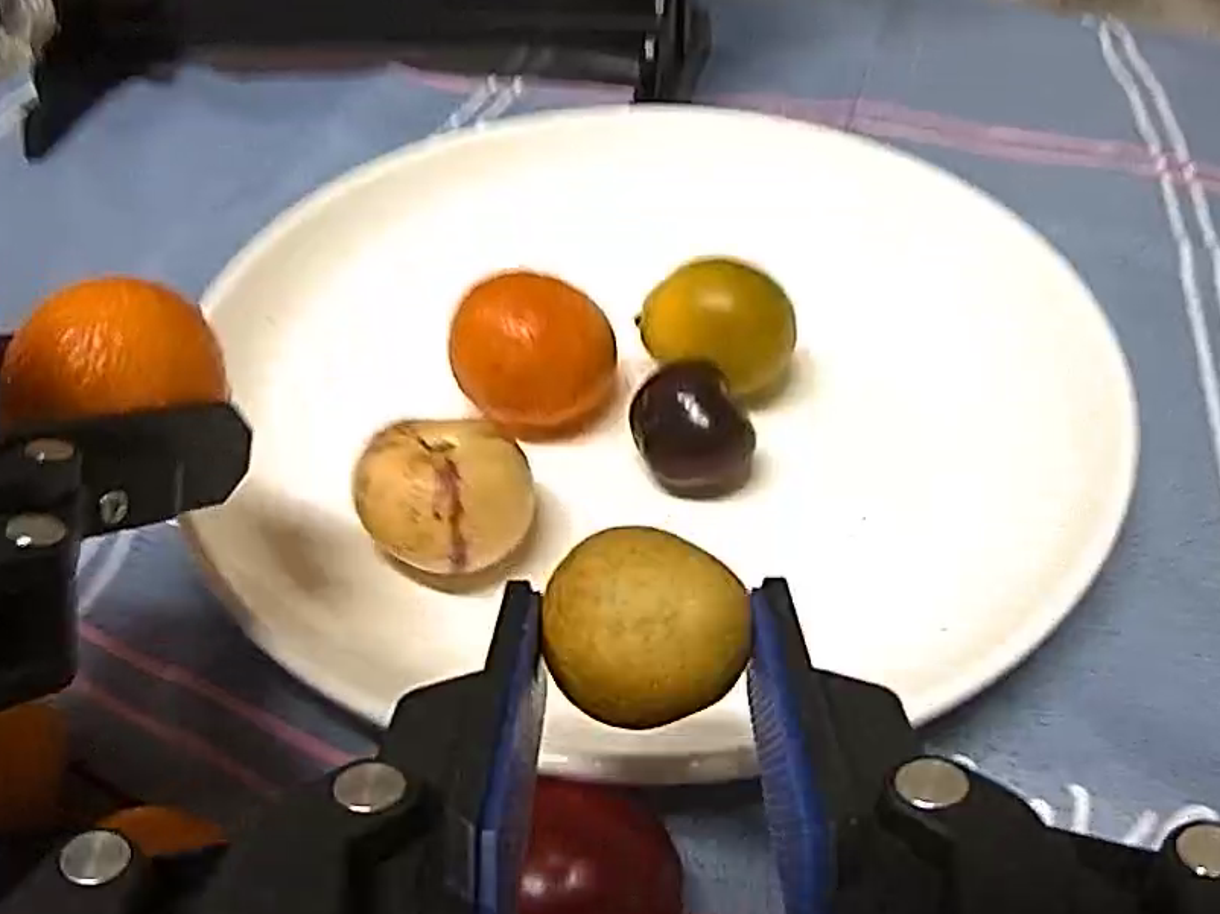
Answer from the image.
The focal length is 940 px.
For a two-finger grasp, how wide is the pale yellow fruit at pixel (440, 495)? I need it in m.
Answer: approximately 0.042 m
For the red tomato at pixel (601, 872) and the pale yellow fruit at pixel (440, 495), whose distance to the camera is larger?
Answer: the pale yellow fruit
